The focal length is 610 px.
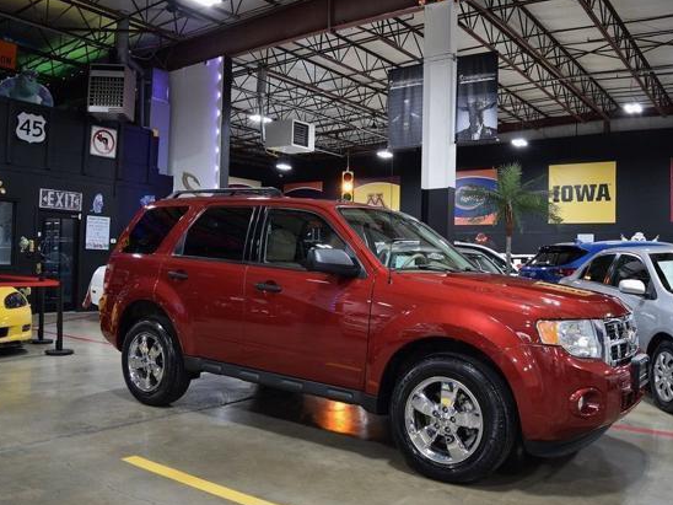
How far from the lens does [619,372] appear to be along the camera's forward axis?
11.4 feet

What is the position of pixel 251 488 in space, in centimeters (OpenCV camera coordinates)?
(-48, 132, 343)

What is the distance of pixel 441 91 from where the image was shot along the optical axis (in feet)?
36.1

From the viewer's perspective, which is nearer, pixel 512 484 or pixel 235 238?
pixel 512 484

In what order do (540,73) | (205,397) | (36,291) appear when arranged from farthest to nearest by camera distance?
(540,73) > (36,291) > (205,397)

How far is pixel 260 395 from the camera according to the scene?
5.65 meters

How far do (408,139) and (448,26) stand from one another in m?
2.14

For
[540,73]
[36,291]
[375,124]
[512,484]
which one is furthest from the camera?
[375,124]

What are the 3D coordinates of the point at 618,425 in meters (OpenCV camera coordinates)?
(2.35, 1.44, 5.05)

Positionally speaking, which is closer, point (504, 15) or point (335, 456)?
point (335, 456)

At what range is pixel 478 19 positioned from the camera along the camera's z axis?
572 inches

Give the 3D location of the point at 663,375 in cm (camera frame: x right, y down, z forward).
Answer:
(298, 112, 551)

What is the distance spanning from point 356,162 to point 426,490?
27161 millimetres

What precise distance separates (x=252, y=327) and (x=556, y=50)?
1539 cm

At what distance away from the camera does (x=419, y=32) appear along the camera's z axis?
15353 millimetres

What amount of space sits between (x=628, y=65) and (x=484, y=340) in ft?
51.6

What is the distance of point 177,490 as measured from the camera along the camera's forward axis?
338 cm

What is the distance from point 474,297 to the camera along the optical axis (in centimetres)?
351

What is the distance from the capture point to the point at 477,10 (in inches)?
540

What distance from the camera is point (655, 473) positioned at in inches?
153

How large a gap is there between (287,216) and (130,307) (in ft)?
5.85

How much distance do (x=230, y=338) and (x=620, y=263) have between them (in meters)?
4.45

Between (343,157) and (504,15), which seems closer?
(504,15)
